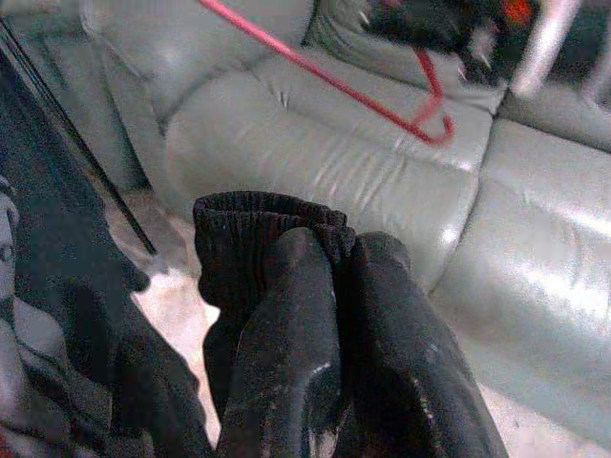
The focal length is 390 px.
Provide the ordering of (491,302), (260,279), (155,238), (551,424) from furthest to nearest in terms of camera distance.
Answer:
(155,238) > (551,424) > (491,302) > (260,279)

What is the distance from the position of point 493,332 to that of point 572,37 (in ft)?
1.588

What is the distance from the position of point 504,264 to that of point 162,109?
60.7 cm

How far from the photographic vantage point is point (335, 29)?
2.958 feet

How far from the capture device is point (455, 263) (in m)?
0.562

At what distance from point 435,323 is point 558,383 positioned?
0.696 meters

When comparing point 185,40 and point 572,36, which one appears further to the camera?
point 185,40

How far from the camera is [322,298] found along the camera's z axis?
0.067 meters

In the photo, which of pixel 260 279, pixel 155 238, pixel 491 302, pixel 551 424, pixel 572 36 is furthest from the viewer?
pixel 155 238

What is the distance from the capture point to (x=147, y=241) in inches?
33.76

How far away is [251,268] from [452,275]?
50.8 cm

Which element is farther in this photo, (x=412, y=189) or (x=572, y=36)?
(x=412, y=189)

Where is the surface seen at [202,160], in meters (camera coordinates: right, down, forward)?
(-0.184, -0.118, 0.664)

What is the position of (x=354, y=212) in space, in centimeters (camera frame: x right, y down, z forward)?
(7.0, -2.6, 59.6)

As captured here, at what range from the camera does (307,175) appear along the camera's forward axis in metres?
0.620

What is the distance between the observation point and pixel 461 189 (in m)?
0.636

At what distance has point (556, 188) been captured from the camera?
69.9cm

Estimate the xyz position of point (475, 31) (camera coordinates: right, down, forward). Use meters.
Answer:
(0.096, -0.113, 0.219)

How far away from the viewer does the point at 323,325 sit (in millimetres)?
61

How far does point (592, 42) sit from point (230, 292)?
0.765 ft

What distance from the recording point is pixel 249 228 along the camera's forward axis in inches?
4.54

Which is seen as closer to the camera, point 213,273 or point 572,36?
point 213,273

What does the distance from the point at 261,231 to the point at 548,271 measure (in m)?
0.565
